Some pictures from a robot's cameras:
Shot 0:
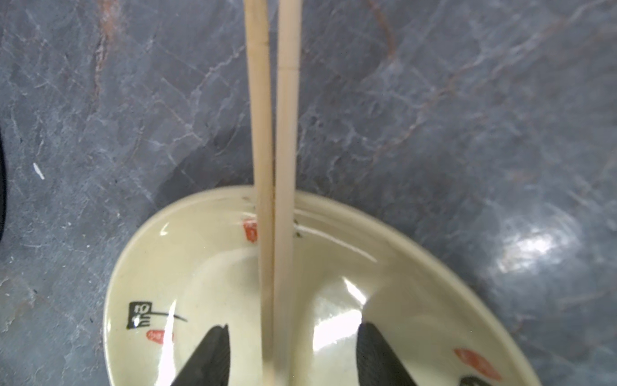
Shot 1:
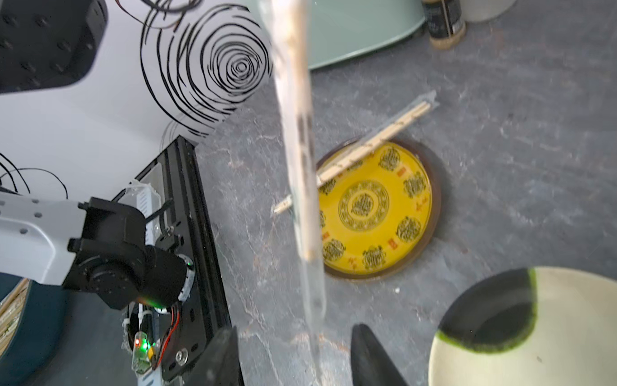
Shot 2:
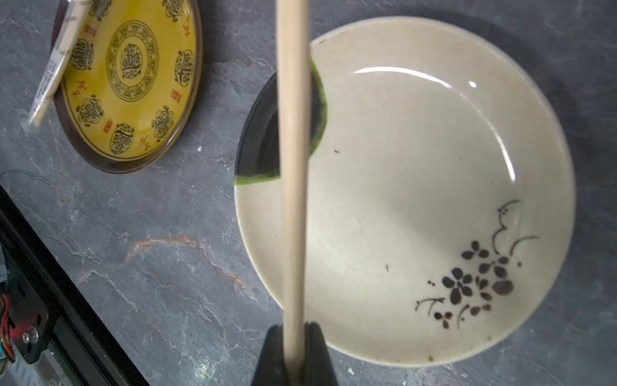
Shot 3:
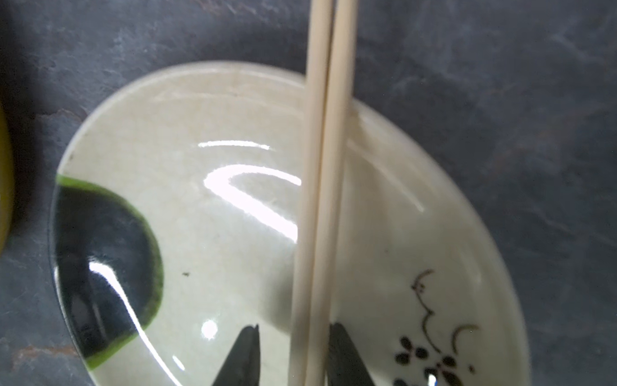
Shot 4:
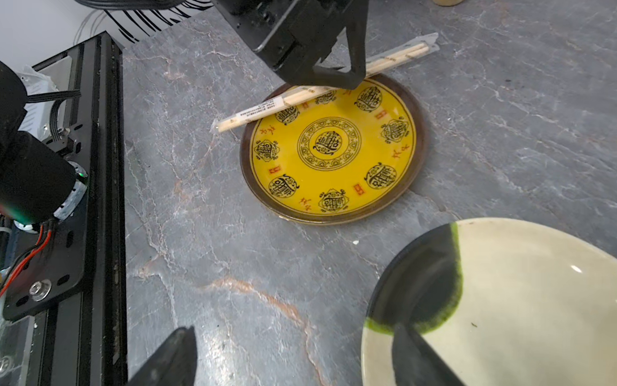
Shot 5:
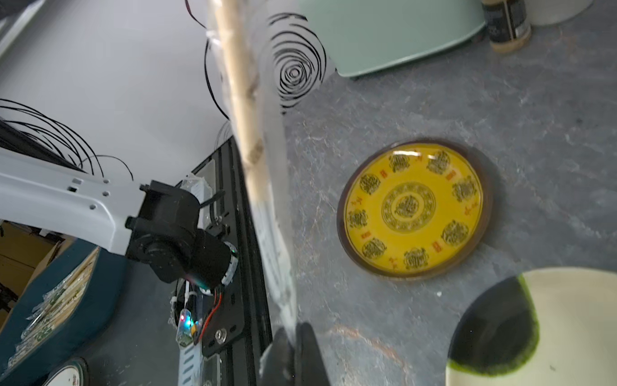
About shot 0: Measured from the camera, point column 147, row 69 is ten centimetres away.
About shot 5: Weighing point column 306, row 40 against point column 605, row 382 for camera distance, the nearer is point column 605, row 382.
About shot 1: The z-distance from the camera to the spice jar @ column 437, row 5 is thirty-one centimetres.
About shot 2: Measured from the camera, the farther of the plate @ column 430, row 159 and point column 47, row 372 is point column 47, row 372.
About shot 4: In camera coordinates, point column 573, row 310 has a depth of seventeen centimetres.
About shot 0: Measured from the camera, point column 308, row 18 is eight centimetres away.
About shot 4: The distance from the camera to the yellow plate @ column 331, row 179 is twenty-four centimetres.
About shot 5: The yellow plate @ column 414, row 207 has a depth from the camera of thirty-one centimetres.
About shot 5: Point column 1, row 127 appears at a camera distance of fifty-one centimetres.
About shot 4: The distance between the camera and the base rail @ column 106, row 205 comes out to twenty-eight centimetres.
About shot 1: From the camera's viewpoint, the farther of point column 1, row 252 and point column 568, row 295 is point column 1, row 252.
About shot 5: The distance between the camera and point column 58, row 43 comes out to forty-seven centimetres.
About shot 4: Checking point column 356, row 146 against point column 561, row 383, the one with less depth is point column 561, row 383.
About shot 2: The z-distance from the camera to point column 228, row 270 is twenty centimetres.
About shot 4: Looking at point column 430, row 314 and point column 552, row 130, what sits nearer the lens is point column 430, row 314.
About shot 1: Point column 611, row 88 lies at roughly twenty-six centimetres from the camera.
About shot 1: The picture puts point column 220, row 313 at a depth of thirty-seven centimetres.
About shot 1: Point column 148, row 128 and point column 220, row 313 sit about thirty-nine centimetres from each other.
